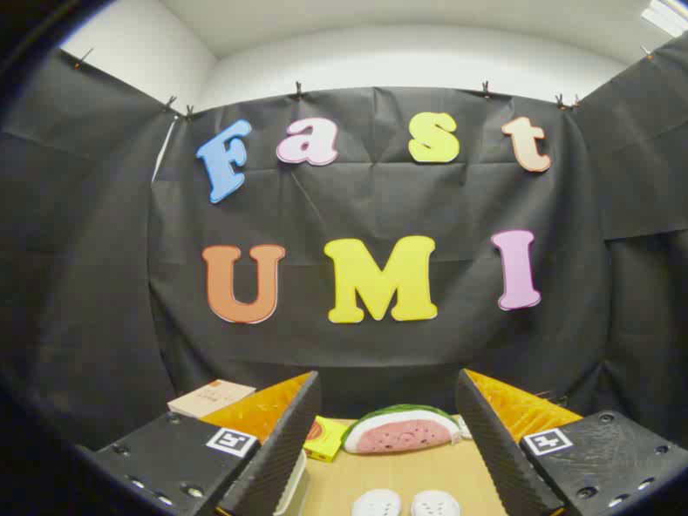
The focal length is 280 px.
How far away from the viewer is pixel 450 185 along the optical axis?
0.85 meters

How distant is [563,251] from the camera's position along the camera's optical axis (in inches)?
28.90

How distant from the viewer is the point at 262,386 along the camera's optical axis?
86.3 cm

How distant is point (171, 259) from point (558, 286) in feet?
4.66

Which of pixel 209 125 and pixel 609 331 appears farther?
pixel 209 125

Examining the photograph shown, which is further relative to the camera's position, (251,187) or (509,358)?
(251,187)

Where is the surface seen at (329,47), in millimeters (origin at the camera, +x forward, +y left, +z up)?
(1055, 156, 1245)

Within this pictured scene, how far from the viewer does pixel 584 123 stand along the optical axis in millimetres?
694

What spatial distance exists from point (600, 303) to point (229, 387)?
1.30 meters

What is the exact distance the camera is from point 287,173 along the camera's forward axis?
94.9 centimetres

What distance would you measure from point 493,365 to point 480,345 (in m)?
0.10

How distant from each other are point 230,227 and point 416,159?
71.1 centimetres

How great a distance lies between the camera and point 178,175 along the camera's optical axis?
103.4 cm

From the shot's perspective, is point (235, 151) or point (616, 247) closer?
point (616, 247)

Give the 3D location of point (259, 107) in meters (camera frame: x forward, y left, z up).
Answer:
(1.014, 0.404, 0.731)

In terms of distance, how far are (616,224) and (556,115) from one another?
59.3 cm

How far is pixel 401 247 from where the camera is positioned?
2.803 feet

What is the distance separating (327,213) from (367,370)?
581 mm

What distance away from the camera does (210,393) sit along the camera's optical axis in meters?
0.68

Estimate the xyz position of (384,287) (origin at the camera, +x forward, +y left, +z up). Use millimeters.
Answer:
(846, -120, -102)

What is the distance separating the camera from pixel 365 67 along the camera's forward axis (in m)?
0.98
